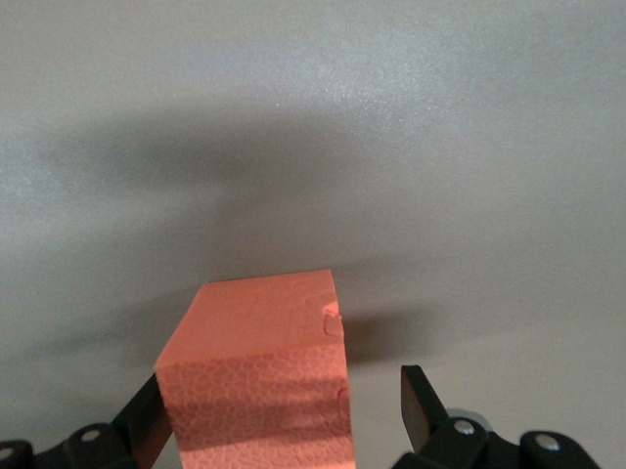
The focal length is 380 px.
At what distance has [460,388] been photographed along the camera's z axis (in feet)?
0.616

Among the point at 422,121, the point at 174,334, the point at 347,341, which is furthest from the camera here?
the point at 347,341

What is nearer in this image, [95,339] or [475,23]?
[475,23]

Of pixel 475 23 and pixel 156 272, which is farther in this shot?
pixel 156 272

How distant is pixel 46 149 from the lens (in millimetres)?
151

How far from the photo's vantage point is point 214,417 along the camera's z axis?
116 mm

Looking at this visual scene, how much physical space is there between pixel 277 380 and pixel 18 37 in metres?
0.157

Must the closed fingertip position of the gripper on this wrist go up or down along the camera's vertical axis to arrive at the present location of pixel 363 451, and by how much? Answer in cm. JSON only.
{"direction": "down", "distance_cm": 5.3}

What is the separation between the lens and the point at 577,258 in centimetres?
17.2

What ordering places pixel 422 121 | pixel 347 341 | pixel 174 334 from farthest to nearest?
1. pixel 347 341
2. pixel 422 121
3. pixel 174 334

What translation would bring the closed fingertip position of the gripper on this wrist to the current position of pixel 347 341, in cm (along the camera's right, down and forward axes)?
(2.6, -1.0, 1.5)

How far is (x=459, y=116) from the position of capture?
0.154 meters

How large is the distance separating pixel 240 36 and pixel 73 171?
3.41 inches

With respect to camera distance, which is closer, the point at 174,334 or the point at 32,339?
the point at 174,334

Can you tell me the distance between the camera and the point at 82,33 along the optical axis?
14.1 centimetres

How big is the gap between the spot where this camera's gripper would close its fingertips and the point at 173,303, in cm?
6.1

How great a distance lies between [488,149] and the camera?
6.20 inches

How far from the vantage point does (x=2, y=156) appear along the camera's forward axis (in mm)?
151

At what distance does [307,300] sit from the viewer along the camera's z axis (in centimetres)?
14.2

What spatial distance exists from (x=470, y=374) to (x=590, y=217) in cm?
9.1

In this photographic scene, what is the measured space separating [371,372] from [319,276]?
5.9cm

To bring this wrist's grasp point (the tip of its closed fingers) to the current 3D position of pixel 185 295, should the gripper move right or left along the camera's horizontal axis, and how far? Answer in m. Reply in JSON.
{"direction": "left", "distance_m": 0.048}

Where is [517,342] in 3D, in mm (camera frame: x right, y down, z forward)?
(98, 52, 182)

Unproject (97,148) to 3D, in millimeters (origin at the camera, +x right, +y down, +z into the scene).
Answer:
(-88, -36, 152)

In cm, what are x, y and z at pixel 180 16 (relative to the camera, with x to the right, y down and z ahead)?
(-5.1, -8.3, 14.1)

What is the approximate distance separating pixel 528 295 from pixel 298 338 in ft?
0.396

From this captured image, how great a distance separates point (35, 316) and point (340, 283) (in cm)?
13.9
